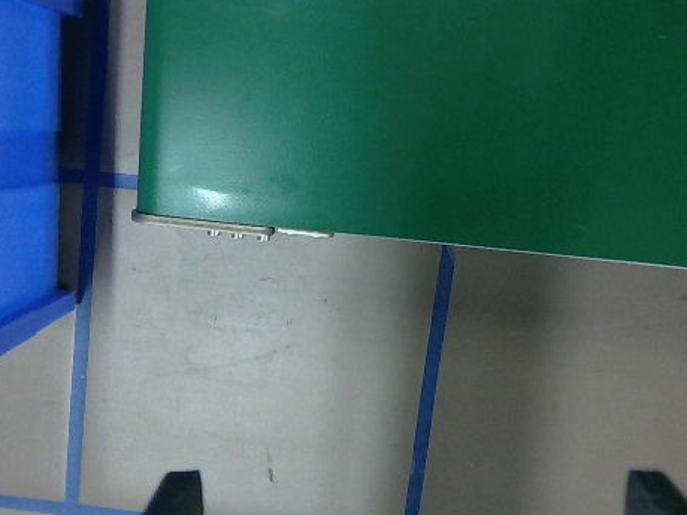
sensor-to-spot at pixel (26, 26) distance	38.8 centimeters.
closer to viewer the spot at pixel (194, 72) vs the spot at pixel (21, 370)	The spot at pixel (194, 72).
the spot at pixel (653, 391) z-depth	47.0 centimeters.
